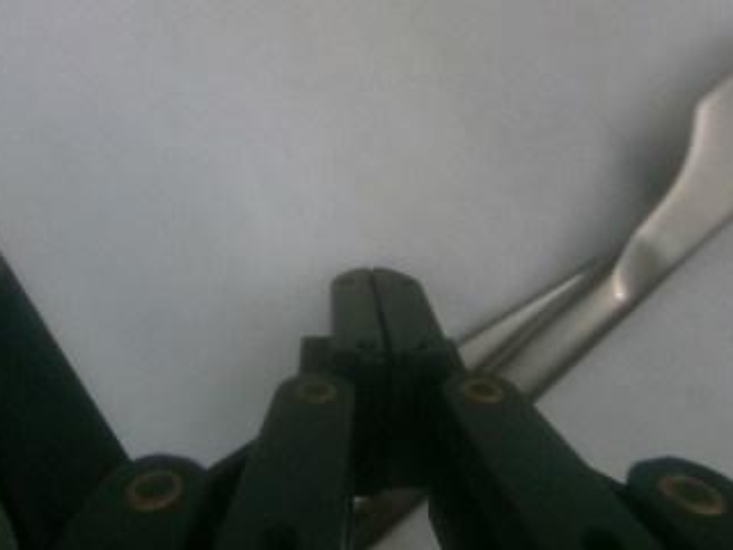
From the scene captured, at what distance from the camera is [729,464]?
11.4 centimetres

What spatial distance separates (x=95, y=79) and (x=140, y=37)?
1.5cm

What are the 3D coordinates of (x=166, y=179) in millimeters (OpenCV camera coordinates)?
(-47, -22, 113)

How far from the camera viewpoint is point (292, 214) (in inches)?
4.46

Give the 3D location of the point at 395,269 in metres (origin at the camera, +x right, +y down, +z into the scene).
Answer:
(0.006, -0.001, 0.114)

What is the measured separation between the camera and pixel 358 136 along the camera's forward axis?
4.50 inches

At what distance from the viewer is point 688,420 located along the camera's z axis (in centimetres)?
11.4

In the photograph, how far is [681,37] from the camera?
0.117 meters

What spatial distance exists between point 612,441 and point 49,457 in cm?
13.1

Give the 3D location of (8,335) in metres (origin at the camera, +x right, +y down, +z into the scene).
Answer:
(-0.088, 0.015, 0.115)

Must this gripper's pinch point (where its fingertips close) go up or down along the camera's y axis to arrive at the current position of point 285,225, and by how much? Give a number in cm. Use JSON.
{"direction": "up", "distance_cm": 1.8}

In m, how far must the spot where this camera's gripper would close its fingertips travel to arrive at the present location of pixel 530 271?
0.037

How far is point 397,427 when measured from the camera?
7.7 centimetres

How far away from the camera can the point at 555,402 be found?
11.0cm

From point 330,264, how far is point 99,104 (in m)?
0.067

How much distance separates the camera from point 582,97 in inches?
4.56

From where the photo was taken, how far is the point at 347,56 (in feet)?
0.376

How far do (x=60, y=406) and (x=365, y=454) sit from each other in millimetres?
81

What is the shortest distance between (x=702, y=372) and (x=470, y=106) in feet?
0.255

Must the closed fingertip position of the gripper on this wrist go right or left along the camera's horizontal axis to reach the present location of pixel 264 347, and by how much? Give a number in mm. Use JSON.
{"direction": "left", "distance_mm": 23}

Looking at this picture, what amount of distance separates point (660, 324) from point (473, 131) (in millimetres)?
59

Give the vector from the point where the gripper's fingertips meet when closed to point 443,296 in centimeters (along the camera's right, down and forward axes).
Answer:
(1.7, -0.2, 0.1)
